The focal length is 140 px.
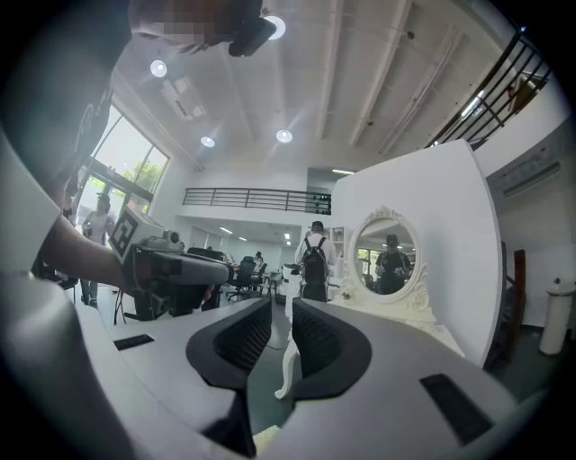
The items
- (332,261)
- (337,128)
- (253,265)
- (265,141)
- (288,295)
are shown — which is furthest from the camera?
(265,141)

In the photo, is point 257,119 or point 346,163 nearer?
point 257,119

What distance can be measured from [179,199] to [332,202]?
5449mm

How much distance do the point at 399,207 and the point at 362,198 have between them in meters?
0.929

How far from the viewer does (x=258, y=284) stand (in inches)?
144.72

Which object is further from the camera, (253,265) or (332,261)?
(253,265)

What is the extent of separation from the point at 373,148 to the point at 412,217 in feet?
17.010

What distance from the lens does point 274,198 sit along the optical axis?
14.719 ft

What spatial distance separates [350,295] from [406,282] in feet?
1.343

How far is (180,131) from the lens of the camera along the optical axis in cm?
348.5

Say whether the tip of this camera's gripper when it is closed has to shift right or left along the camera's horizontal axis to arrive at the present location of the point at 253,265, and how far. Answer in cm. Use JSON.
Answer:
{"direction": "left", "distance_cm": 91.4}

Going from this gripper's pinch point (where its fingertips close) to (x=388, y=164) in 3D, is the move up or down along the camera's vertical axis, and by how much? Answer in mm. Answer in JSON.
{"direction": "up", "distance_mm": 941}

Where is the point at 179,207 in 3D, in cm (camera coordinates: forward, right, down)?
(438.4, -413.9, -90.6)

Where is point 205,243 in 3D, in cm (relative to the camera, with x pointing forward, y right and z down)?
(579.9, -383.3, 61.9)

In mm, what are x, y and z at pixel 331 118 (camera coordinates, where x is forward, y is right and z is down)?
(3697, 1472, -3790)

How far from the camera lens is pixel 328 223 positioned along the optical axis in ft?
13.617

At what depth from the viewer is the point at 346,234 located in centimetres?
234.0

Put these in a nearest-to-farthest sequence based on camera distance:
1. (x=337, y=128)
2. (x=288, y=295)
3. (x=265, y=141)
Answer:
(x=288, y=295) → (x=337, y=128) → (x=265, y=141)

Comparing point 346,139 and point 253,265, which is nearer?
point 253,265

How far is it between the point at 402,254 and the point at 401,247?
0.054m

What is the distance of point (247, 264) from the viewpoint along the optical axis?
3.523 meters

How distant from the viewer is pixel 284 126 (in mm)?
4049

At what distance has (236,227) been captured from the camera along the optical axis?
5038mm

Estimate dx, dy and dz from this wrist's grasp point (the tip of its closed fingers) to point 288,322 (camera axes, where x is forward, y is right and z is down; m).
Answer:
(2.089, 0.019, 1.622)

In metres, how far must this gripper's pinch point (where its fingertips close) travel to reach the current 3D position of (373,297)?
1.051

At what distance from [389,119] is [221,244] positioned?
8.200m

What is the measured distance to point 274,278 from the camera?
3.293 metres
